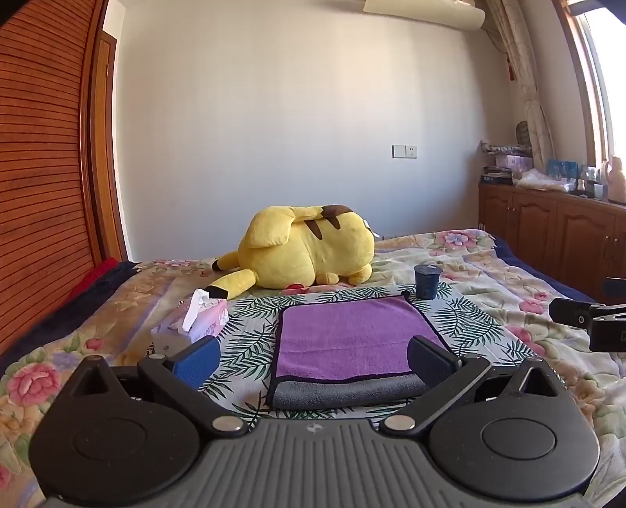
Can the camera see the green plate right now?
No
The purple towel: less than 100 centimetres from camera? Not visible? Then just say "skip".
Yes
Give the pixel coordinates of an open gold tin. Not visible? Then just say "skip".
skip
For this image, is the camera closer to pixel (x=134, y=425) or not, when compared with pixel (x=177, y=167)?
Yes
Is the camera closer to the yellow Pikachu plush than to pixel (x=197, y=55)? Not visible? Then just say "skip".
Yes
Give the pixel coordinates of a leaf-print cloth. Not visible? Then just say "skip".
(x=250, y=344)
